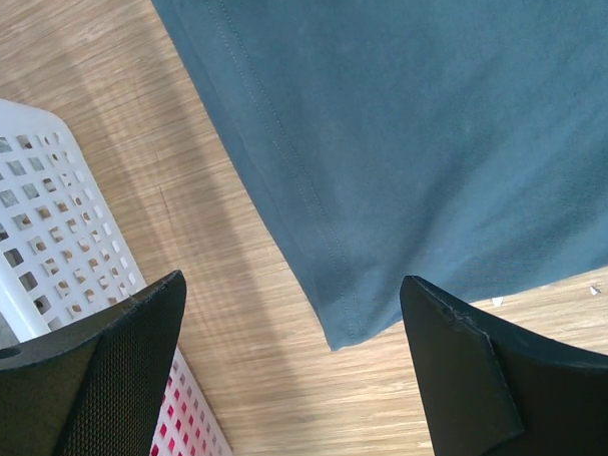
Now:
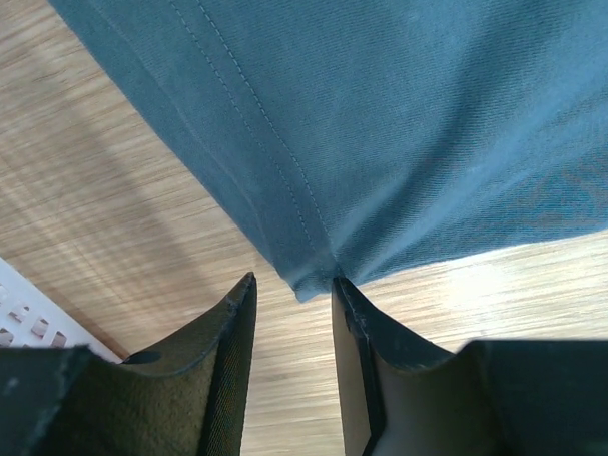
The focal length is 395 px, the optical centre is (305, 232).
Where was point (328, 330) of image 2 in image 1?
[351, 371]
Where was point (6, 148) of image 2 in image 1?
[177, 224]
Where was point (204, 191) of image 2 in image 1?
[282, 258]
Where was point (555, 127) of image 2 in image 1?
[480, 231]
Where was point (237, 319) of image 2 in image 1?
on the gripper
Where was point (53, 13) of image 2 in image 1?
[227, 161]
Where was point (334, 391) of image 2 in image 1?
[352, 438]
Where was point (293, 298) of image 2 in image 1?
[327, 341]
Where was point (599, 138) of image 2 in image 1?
[506, 238]
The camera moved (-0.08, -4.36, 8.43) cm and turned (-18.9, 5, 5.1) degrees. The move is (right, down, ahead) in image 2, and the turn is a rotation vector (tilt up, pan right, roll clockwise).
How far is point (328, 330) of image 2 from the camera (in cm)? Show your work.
Match in image 1: (351, 371)
Lens distortion: small
Corrected for the turn = (351, 371) rotated by (18.9, -5, -5.1) degrees = (320, 232)
Shift in y = 232 - 330 = -98 px
Pixels from centre = 232 - 232 = 0 px
Depth = (focal length * move down - pixels from centre * move ahead) / shift = (395 * (-4.36) - 0 * 8.43) / (-98) = (-1722.2 - 0) / (-98) = -1722.2 / (-98) = 17.6 cm
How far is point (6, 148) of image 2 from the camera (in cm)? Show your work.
Match in image 1: (177, 224)
Lens distortion: small
Corrected for the turn = (177, 224) rotated by (18.9, -5, -5.1) degrees = (122, 100)
Shift in x = 122 - 6 = 116 px
Pixels from centre = 122 - 305 = -183 px
Depth = (focal length * move right - pixels from centre * move ahead) / shift = (395 * (-0.08) - (-183) * 8.43) / 116 = (-31.6 - (-1542.69)) / 116 = 1511.09 / 116 = 13.0 cm
